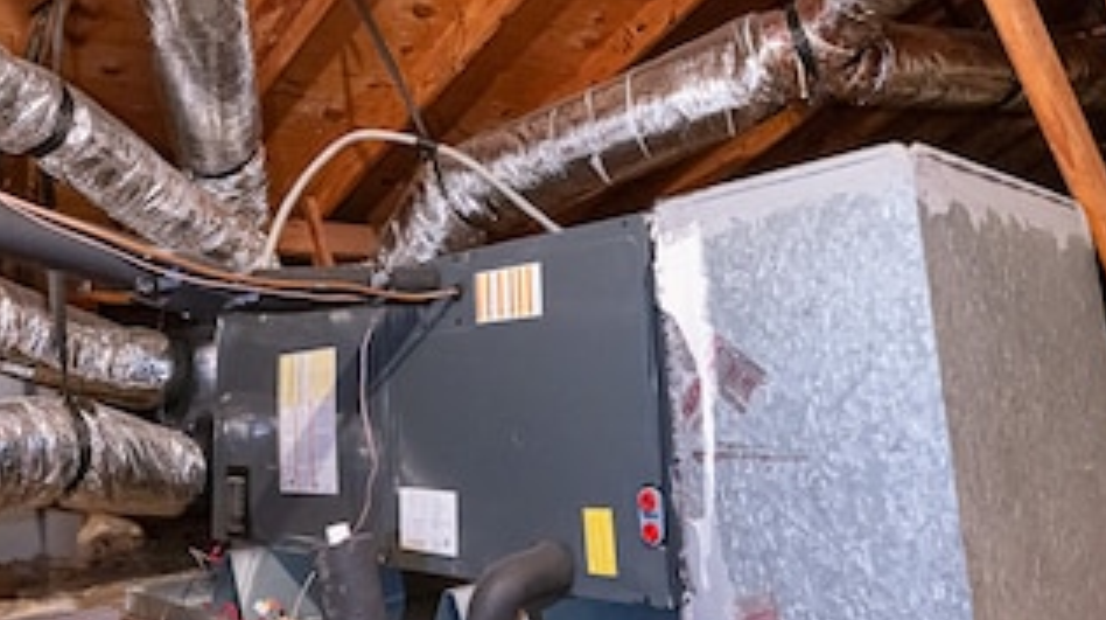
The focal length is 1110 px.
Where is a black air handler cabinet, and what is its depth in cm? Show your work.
Position in the image: (463, 418)
Edges: (215, 436), (663, 404)
Span in pixels = sqrt((663 - 215)^2 + (436 - 404)^2) = 449 px
Physical span: about 57.5 cm
Distance from the camera = focal length * physical span / span in pixels = 1110 * 57.5 / 449 = 142.1 cm
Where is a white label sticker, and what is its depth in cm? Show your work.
Position in the image: (309, 422)
Edges: (309, 352), (309, 495)
Span in pixels = 495 - 352 = 143 px
Physical span: about 21.8 cm
Distance from the camera = focal length * physical span / span in pixels = 1110 * 21.8 / 143 = 169.2 cm
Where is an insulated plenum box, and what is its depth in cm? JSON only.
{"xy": [904, 527], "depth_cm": 102.9}
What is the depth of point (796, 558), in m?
1.087
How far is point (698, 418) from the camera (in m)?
1.174
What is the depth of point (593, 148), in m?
2.281
